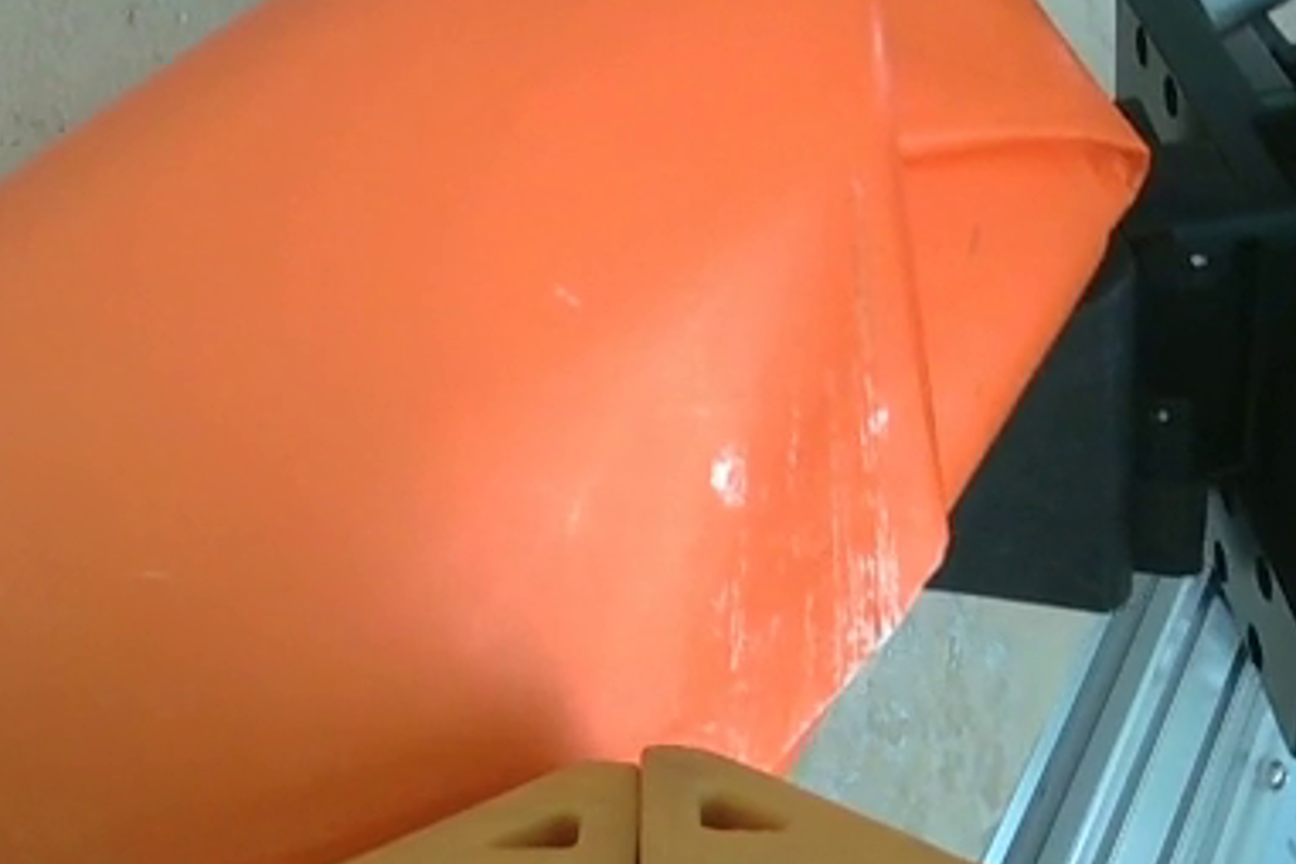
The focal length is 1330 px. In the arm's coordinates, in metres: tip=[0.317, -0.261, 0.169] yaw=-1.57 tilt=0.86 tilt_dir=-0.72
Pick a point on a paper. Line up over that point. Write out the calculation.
Paper: pixel (403, 375)
Where the gripper would land: (52, 647)
Offset right in the image ≈ -0.019 m (measured parallel to the ground, though from here the point appears right of the landing spot)
Offset up in the image ≈ 0.029 m
Image right, in the arm's axes = (cos(yaw), sin(yaw)) = (cos(-1.57), sin(-1.57)) = (0.001, -1.000)
Image up, in the arm's axes = (-sin(yaw), cos(yaw)) = (1.000, 0.001)
Move = offset right × image right + offset up × image up = -0.019 × (0.001, -1.000) + 0.029 × (1.000, 0.001) = (0.029, 0.019) m
New position = tip + move = (0.317, -0.261) + (0.029, 0.019) = (0.346, -0.242) m
Length of the move = √(0.029² + 0.019²) = 0.035 m
Lined up before moving (within 0.02 m)? 0.035 ≥ 0.02, so no
